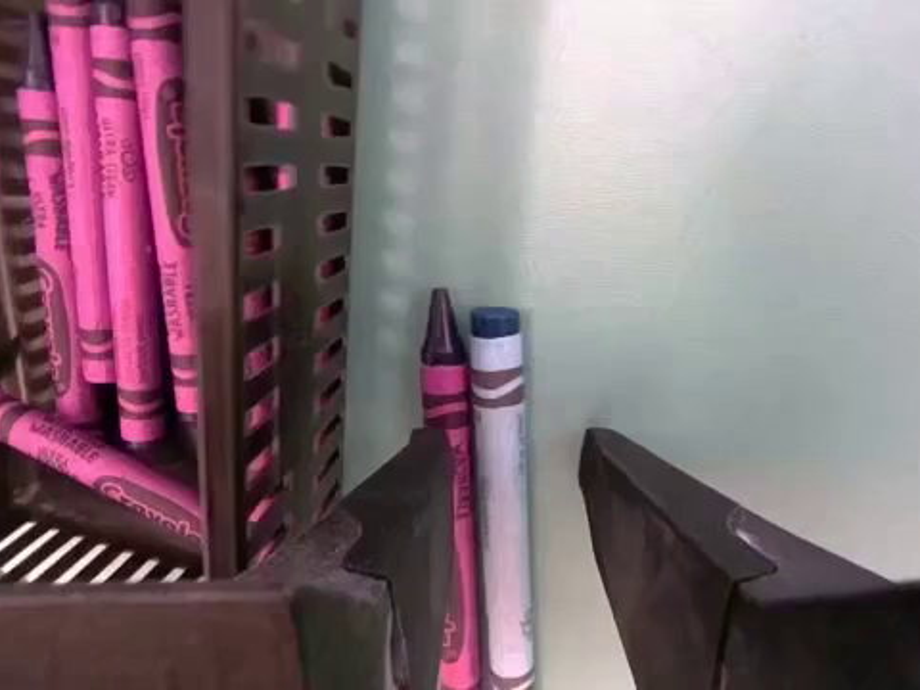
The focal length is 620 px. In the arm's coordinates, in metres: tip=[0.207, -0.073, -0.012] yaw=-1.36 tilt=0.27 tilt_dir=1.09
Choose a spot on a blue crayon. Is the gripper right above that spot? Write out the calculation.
Blue crayon: at (501, 501)
Where the gripper would land: (521, 459)
Offset right in the picture ≈ -0.002 m
Offset up in the picture ≈ -0.007 m
Picture right, in the arm's axes = (cos(yaw), sin(yaw)) = (cos(-1.36), sin(-1.36)) = (0.209, -0.978)
Picture up, in the arm's axes = (-sin(yaw), cos(yaw)) = (0.978, 0.209)
Move = offset right · picture right + offset up · picture up = -0.002 · (0.209, -0.978) + (-0.007) · (0.978, 0.209) = (-0.007, 0.000) m
New position = tip + move = (0.207, -0.073) + (-0.007, 0.000) = (0.200, -0.073) m
Length of the move = √((-0.007)² + 0.000²) = 0.007 m
Lined up (within 0.02 m)? 0.007 < 0.02, so yes
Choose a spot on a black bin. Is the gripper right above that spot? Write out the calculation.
Black bin: at (276, 288)
Where the gripper would land: (521, 459)
Offset right in the picture ≈ -0.029 m
Offset up in the picture ≈ 0.032 m
Picture right, in the arm's axes = (cos(yaw), sin(yaw)) = (cos(-1.36), sin(-1.36)) = (0.209, -0.978)
Picture up, in the arm's axes = (-sin(yaw), cos(yaw)) = (0.978, 0.209)
Move = offset right · picture right + offset up · picture up = -0.029 · (0.209, -0.978) + 0.032 · (0.978, 0.209) = (0.025, 0.035) m
New position = tip + move = (0.207, -0.073) + (0.025, 0.035) = (0.232, -0.038) m
Length of the move = √(0.025² + 0.035²) = 0.043 m
Lined up (within 0.02 m)? 0.043 ≥ 0.02, so no
